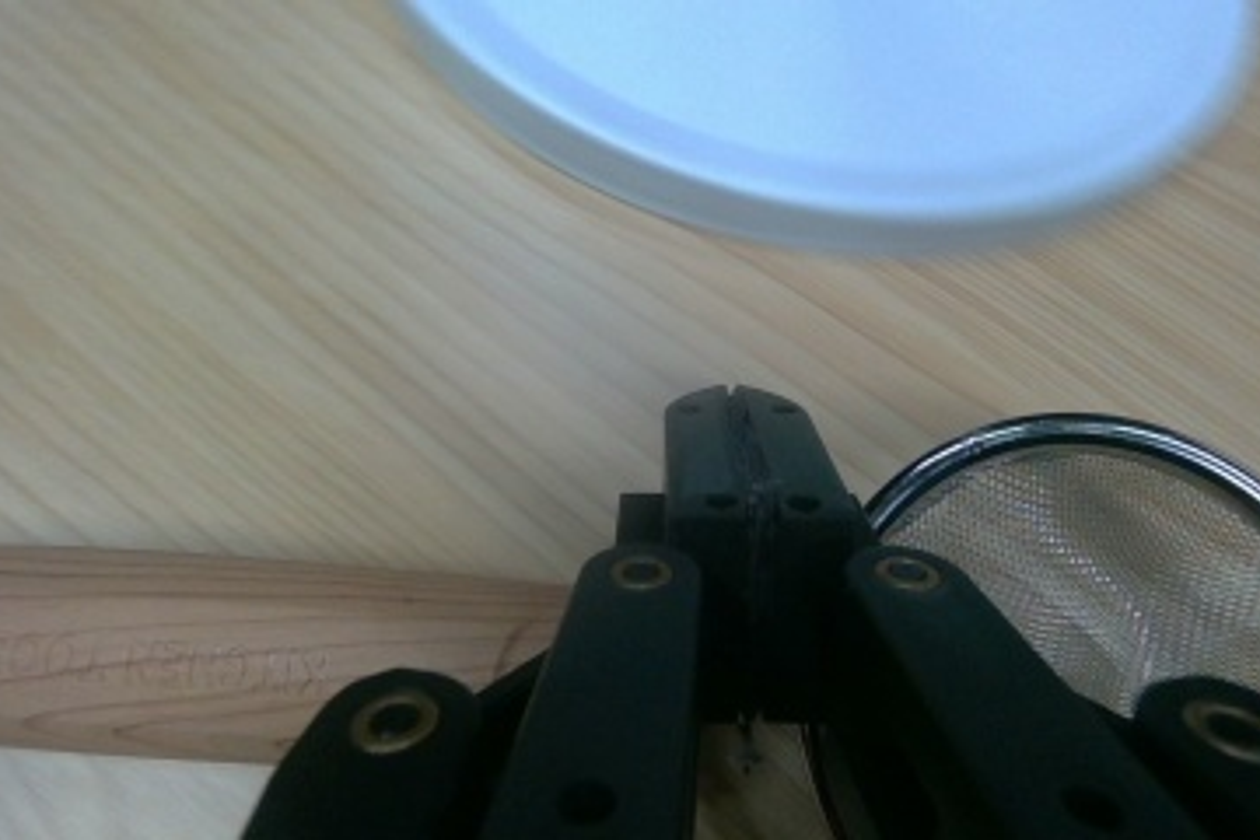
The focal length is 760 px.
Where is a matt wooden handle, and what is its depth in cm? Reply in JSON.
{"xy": [96, 652], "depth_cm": 10.0}
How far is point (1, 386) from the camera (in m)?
0.115
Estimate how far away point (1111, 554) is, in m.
0.102
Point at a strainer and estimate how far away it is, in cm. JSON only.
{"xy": [1156, 568], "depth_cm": 10.1}
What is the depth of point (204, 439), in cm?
11.5
